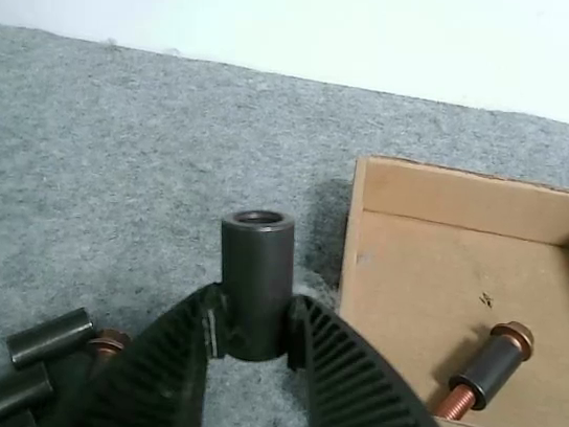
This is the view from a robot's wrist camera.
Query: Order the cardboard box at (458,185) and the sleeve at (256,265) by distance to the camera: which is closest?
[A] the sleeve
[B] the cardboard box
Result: A
